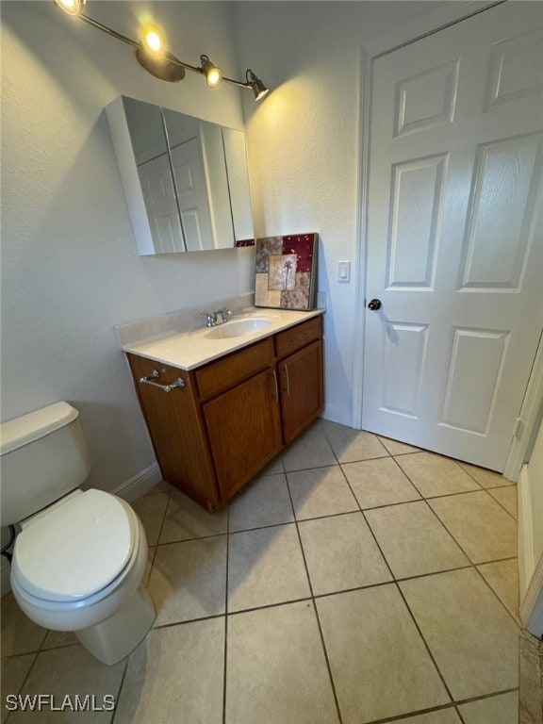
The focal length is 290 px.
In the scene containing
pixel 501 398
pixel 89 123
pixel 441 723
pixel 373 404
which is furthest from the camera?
pixel 373 404

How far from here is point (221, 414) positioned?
4.24ft

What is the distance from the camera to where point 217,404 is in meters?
1.26

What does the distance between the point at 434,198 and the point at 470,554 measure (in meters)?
1.55

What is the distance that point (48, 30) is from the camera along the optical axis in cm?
105

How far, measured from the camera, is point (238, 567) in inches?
48.4

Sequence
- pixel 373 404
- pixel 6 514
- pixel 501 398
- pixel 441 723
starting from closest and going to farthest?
pixel 441 723 → pixel 6 514 → pixel 501 398 → pixel 373 404

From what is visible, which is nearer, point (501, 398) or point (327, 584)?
point (327, 584)

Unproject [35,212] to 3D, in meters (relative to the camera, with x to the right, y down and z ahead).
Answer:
(-0.89, -0.56, 1.10)

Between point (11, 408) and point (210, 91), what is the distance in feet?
5.99

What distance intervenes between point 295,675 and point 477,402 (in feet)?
4.56

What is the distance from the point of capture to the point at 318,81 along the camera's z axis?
145 centimetres

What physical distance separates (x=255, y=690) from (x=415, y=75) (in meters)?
2.34

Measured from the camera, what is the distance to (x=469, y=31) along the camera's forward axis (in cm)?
111

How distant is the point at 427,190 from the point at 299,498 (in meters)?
1.62

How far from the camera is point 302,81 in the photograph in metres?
1.49

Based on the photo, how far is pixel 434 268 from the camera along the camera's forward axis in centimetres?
142

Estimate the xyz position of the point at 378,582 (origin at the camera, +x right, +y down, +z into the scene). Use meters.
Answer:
(0.42, 0.86, 1.14)

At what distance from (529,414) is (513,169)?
1.05 metres

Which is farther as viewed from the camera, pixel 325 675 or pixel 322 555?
pixel 322 555

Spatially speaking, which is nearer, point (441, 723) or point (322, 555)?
point (441, 723)

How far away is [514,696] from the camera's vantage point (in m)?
0.84

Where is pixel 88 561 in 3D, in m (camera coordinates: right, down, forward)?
(-0.54, 0.58, 0.85)
